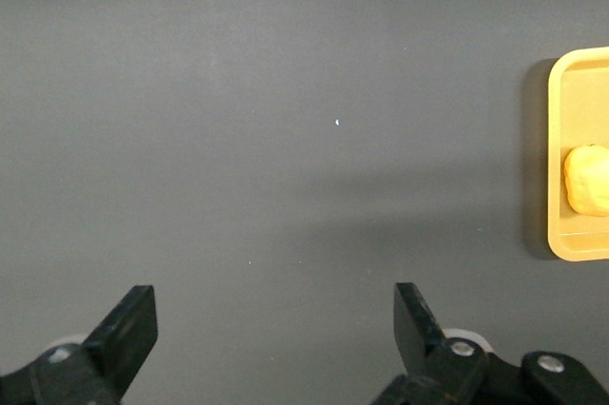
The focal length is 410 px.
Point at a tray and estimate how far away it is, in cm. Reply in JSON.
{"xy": [592, 82], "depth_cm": 50.4}
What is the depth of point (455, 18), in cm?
49.6
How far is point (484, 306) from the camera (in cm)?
55.6
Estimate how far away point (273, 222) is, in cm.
53.9
